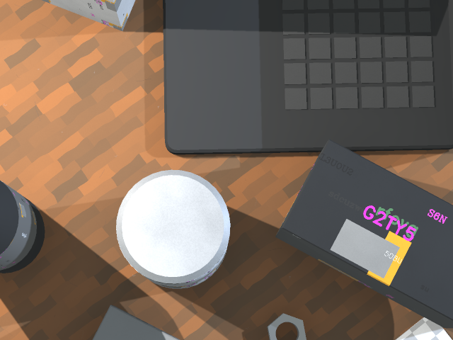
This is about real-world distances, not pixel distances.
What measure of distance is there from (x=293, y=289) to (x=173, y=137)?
14.3 cm

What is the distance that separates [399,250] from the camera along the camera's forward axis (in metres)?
0.76

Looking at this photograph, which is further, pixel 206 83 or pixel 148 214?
pixel 206 83

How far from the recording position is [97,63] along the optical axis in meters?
0.86

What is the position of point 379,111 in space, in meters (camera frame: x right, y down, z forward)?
(0.114, -0.043, 0.844)

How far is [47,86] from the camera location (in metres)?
0.85

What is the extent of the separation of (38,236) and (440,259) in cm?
28.3

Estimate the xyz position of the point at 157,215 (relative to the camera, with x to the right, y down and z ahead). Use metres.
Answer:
(-0.045, 0.029, 0.733)

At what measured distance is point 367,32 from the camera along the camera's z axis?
0.85 m

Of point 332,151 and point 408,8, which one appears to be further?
point 408,8

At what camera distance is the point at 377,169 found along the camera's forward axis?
77.2 cm

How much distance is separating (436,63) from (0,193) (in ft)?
1.14

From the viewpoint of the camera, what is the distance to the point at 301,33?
0.85 m

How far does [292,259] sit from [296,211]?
0.08 m

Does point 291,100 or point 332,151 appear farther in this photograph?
point 291,100

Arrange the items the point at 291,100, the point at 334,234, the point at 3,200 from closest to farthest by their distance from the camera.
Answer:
the point at 3,200 → the point at 334,234 → the point at 291,100

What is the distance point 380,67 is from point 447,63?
51 mm

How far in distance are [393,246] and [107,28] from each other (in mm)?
275

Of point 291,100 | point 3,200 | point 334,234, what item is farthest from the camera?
point 291,100

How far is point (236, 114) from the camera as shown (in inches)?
33.16

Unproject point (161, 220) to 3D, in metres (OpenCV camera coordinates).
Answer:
(-0.042, 0.033, 0.732)

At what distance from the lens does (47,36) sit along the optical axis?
0.86 m

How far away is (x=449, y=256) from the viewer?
764mm
